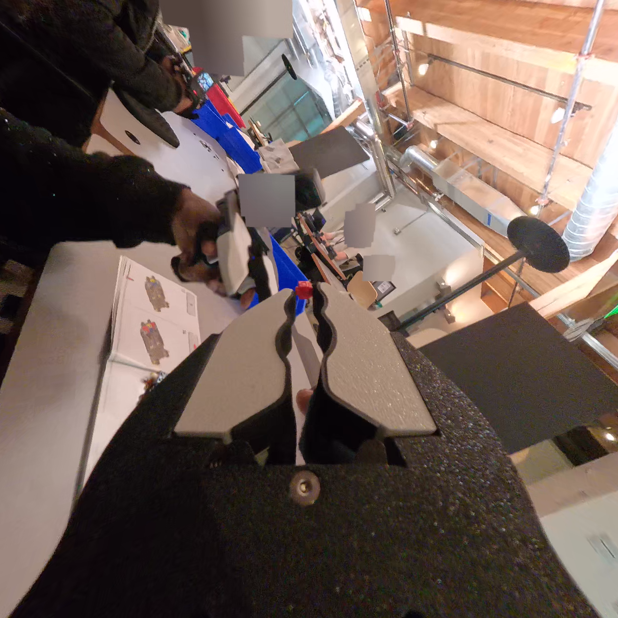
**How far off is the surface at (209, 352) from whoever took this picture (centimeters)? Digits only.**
8.6

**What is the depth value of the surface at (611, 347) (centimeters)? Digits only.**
309.6

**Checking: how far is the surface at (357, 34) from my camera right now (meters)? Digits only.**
3.718

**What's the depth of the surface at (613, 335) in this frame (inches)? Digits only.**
124.3

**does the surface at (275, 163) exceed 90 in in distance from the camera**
no

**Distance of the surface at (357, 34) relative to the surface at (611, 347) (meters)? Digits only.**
5.315

